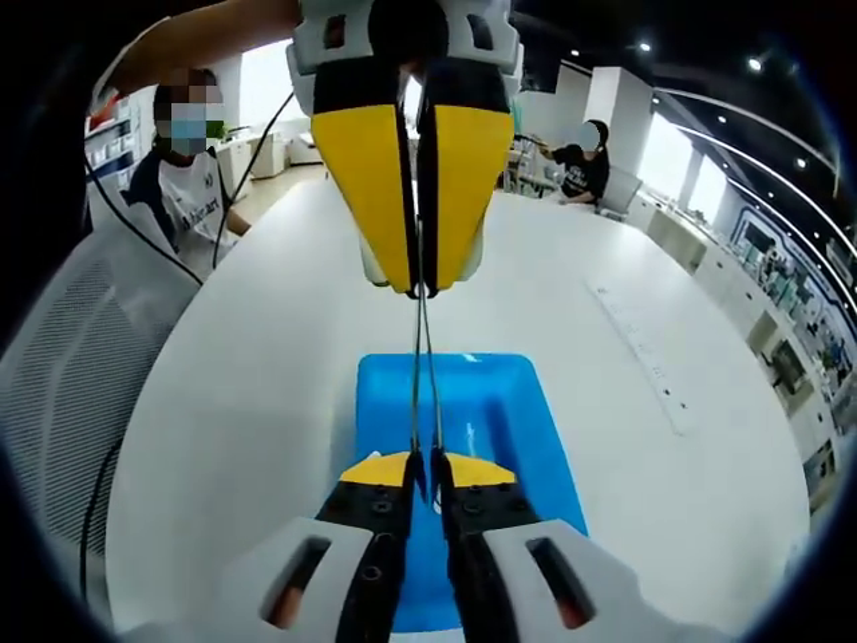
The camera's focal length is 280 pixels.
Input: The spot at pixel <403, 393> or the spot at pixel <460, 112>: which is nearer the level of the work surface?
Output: The spot at pixel <403, 393>.
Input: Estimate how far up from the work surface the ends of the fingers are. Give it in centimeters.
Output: 6.6 cm.
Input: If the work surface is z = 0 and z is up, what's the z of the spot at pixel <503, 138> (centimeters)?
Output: 19.3 cm.
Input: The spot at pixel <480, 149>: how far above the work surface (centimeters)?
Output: 18.9 cm.
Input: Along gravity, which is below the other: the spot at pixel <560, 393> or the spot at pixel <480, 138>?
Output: The spot at pixel <560, 393>.
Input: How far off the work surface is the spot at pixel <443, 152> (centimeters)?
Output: 18.7 cm.
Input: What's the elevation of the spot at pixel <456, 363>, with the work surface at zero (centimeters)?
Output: 4.9 cm.
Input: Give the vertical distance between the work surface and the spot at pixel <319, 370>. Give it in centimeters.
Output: 0.0 cm.
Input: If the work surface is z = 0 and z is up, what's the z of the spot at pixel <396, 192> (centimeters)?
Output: 17.8 cm.
